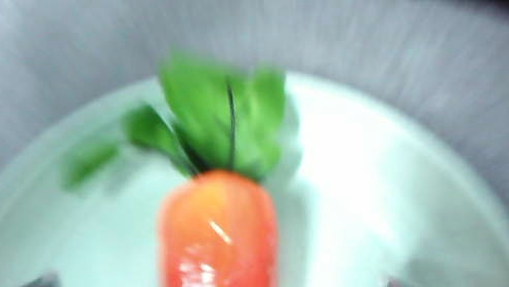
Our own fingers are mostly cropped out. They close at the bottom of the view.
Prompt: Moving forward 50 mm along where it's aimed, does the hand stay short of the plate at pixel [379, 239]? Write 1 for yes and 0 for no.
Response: 0

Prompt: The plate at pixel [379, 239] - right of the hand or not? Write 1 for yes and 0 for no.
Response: 1

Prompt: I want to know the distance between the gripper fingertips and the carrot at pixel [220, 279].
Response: The gap is 0.002 m.

